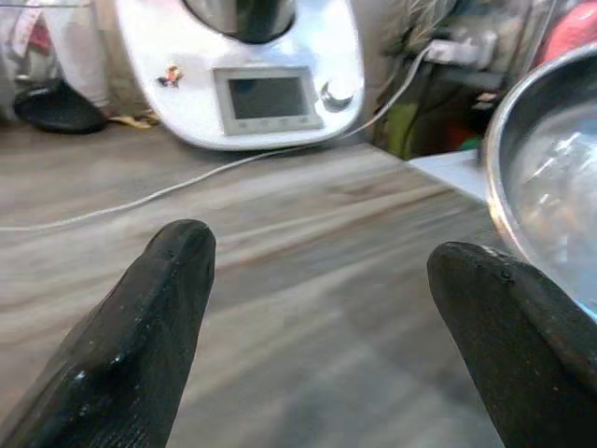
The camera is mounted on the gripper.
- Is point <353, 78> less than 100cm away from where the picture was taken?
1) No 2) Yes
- 2
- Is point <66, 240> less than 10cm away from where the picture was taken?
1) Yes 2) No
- 2
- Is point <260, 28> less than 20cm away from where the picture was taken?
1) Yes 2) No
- 2
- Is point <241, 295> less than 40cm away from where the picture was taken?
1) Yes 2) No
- 1
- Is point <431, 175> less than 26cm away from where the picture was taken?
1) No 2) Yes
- 1
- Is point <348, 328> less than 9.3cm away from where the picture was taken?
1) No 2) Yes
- 1
